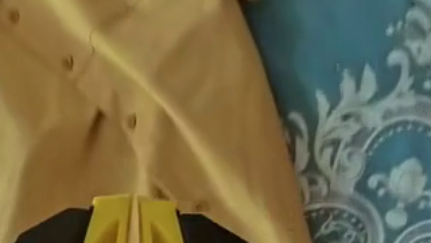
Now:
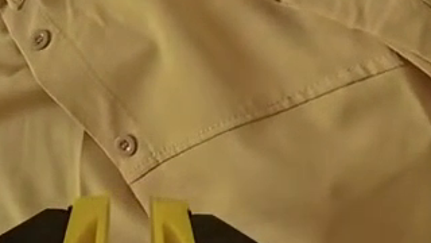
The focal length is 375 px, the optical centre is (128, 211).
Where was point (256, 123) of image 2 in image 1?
[114, 23]
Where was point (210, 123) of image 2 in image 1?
[92, 32]
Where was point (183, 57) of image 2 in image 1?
[72, 0]
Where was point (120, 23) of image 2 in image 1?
out of view
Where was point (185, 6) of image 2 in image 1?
out of view
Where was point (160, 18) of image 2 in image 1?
out of view
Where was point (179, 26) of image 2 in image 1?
out of view
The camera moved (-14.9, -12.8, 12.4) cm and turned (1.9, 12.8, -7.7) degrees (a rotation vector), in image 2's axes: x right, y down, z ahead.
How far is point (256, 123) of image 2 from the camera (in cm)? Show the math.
Same point in image 1: (114, 23)
Lens distortion: too large to triangulate
Depth by eye ≈ 22.7 cm
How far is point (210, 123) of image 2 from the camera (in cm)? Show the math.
Same point in image 1: (92, 32)
Lens distortion: too large to triangulate
Depth by eye ≈ 23.9 cm
